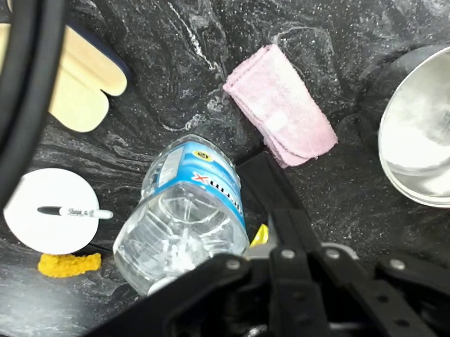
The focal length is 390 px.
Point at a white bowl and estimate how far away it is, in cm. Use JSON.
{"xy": [50, 236], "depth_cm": 52.3}
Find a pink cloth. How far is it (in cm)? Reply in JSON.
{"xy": [281, 107], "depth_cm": 47.4}
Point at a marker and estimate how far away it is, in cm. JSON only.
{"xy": [74, 211], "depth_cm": 49.8}
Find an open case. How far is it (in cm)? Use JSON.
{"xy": [82, 93], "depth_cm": 47.3}
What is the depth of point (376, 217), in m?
0.566
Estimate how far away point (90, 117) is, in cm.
46.8
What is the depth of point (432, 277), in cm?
11.3
